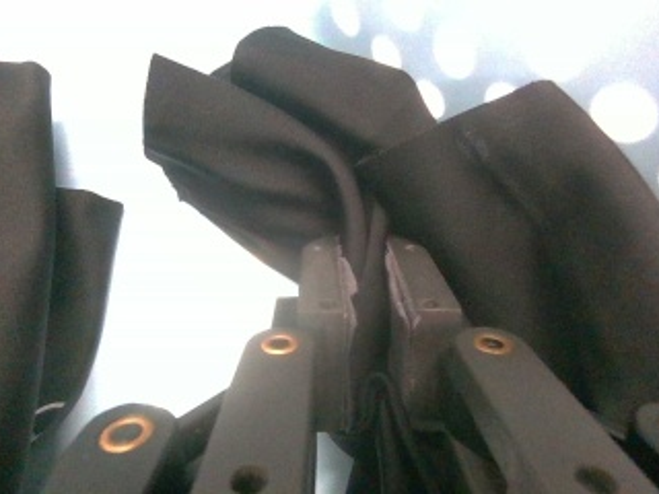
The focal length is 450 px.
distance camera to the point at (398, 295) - 8.4 centimeters.
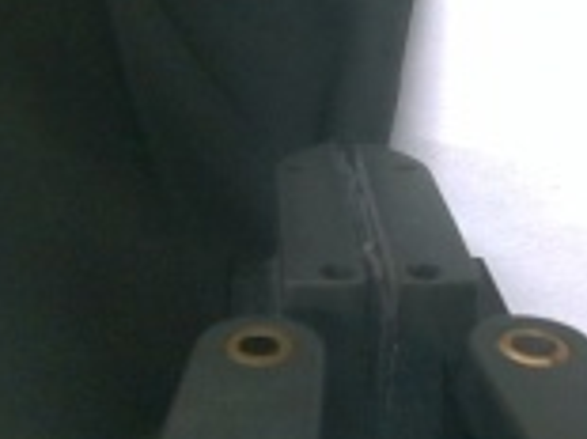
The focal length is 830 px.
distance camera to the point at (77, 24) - 14.7 centimeters.
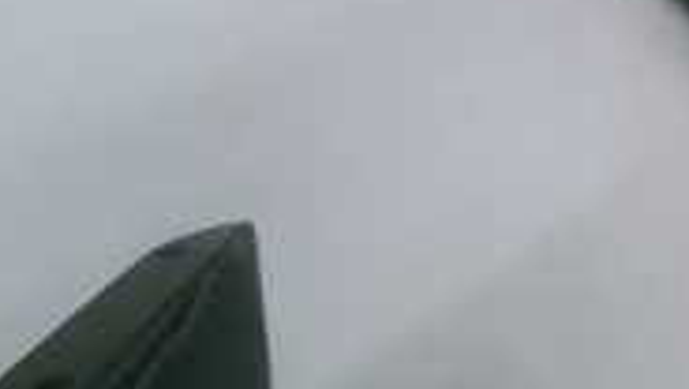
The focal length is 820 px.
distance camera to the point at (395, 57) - 20.3 centimeters.
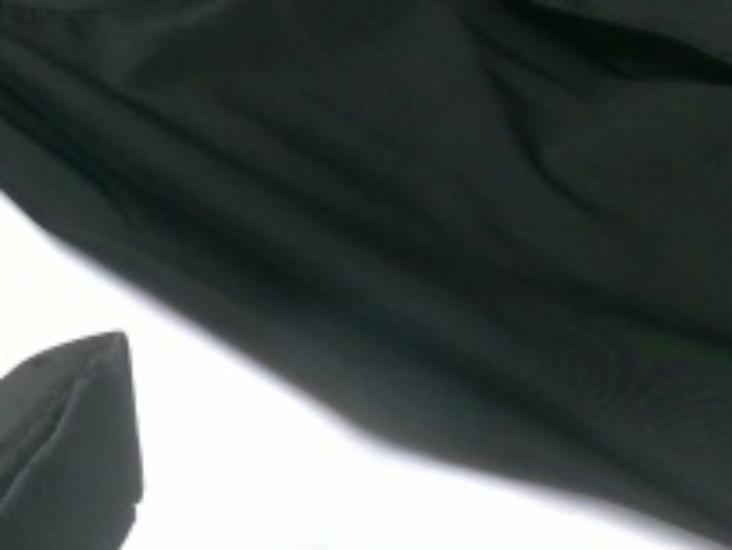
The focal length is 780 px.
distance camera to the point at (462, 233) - 19.6 centimeters.
